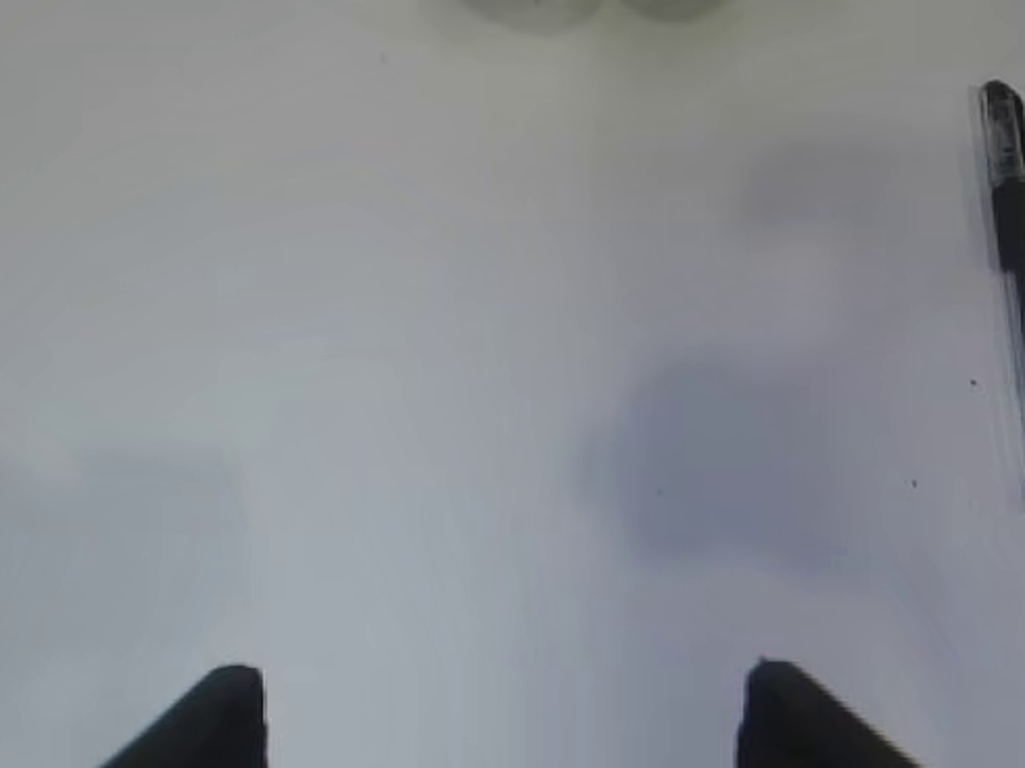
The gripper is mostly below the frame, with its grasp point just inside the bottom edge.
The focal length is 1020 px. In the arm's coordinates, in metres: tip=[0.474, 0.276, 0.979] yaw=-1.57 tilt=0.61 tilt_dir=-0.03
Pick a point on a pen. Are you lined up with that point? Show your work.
Pen: at (1023, 293)
Spot straight below the gripper: (479, 724)
Error right in the picture ≈ 0.182 m
Error up in the picture ≈ 0.145 m
Picture right, in the arm's axes = (cos(yaw), sin(yaw)) = (cos(-1.57), sin(-1.57)) = (0.001, -1.000)
Picture up, in the arm's axes = (-sin(yaw), cos(yaw)) = (1.000, 0.001)
Move = error right × picture right + error up × picture up = 0.182 × (0.001, -1.000) + 0.145 × (1.000, 0.001) = (0.145, -0.182) m
Goal = tip + move = (0.474, 0.276) + (0.145, -0.182) = (0.619, 0.094) m
Length of the move = √(0.145² + (-0.182)²) = 0.233 m
Lined up (within 0.02 m)? 0.233 ≥ 0.02, so no
